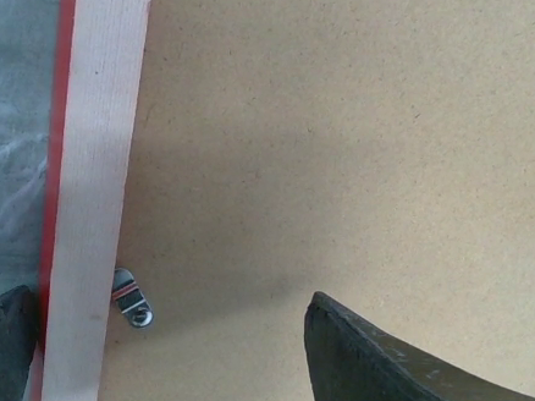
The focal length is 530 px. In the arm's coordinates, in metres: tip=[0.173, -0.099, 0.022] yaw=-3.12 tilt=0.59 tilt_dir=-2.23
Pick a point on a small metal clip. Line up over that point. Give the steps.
Small metal clip: at (131, 297)
Spot straight below the gripper: (155, 278)
Gap right in the picture ≈ -0.008 m
Gap up in the picture ≈ -0.005 m
Picture right, in the arm's axes = (cos(yaw), sin(yaw)) = (cos(-3.12), sin(-3.12)) = (-1.000, -0.022)
Picture up, in the arm's axes = (-sin(yaw), cos(yaw)) = (0.022, -1.000)
Move = gap right × picture right + gap up × picture up = -0.008 × (-1.000, -0.022) + (-0.005) × (0.022, -1.000) = (0.008, 0.005) m
Goal = tip + move = (0.173, -0.099) + (0.008, 0.005) = (0.181, -0.094) m
Length of the move = √(0.008² + 0.005²) = 0.009 m
Lined up already (within 0.02 m)? 0.009 < 0.02, so yes
